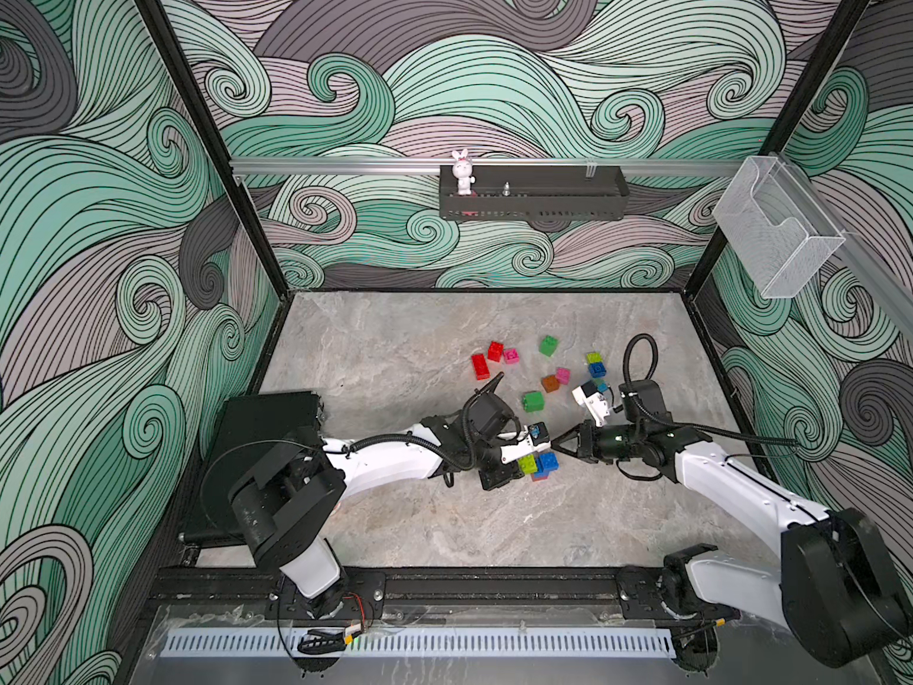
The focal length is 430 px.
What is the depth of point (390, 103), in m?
0.883
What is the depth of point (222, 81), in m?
0.852
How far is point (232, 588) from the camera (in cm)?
75.7
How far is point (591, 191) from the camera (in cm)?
97.0
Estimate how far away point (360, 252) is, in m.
1.191
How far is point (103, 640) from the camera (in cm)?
66.0
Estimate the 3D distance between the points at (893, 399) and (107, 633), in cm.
129.4
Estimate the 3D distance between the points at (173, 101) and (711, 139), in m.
1.105
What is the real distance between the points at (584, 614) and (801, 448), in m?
0.558
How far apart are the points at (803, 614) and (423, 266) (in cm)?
101.8
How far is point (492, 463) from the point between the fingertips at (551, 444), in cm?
14.9
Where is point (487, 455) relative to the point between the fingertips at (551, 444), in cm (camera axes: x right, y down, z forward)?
-12.6, -0.9, -10.1
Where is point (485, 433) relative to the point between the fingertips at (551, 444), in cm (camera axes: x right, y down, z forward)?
-13.2, -5.6, -14.0
